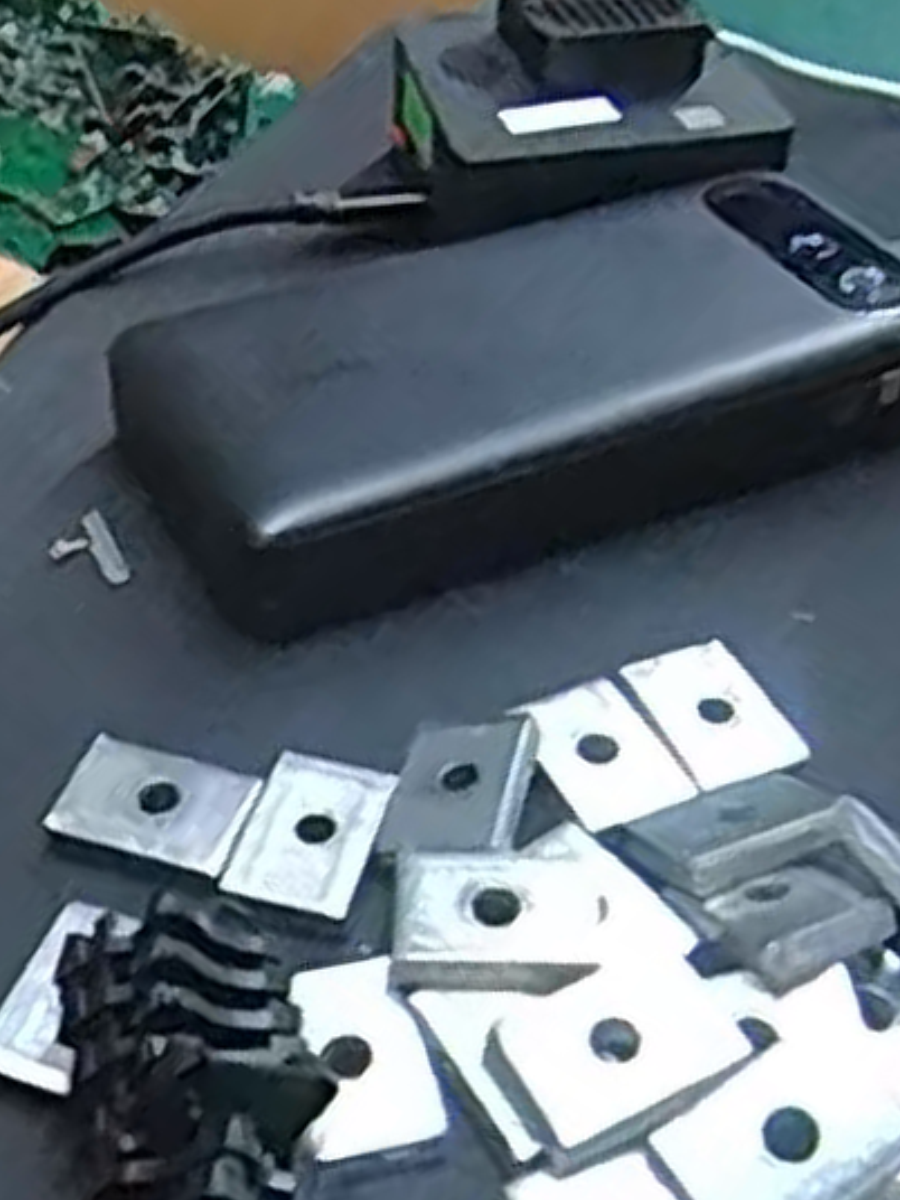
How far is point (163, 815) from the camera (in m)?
0.254
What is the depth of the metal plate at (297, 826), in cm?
25.4
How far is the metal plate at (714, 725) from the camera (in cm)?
27.0
